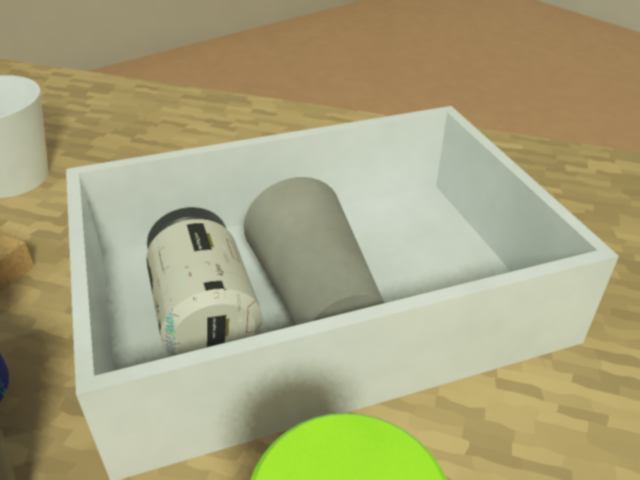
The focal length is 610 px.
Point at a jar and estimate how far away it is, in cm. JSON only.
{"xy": [199, 282], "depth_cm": 35.0}
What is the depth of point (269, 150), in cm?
45.9
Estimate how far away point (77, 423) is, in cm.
35.1
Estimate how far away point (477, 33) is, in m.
3.313
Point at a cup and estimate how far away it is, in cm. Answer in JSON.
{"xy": [309, 250], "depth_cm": 36.8}
